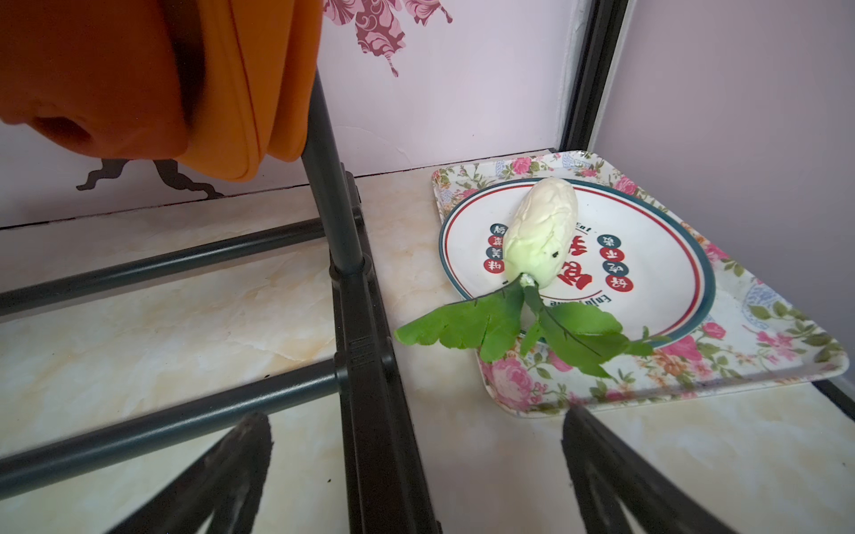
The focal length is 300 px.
To center the toy radish near (540,231) on the gripper's axis, what sideways and vertical motion is required? Use inches. Format: JSON Use signs: + is right and up.
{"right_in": 3.7, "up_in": 0.0}
how much further does the gripper need to advance to be level with the plate near (647,259)
Use inches. Format: JSON
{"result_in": 6.6}
How far do I shift left or right to line up with the plate near (647,259)? Use inches. Format: JSON Use signs: + is right.
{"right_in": 7.8}
In the approach direction, what's the distance between the fingertips and the toy radish near (540,231)? Use inches. Format: JSON
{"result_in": 6.1}
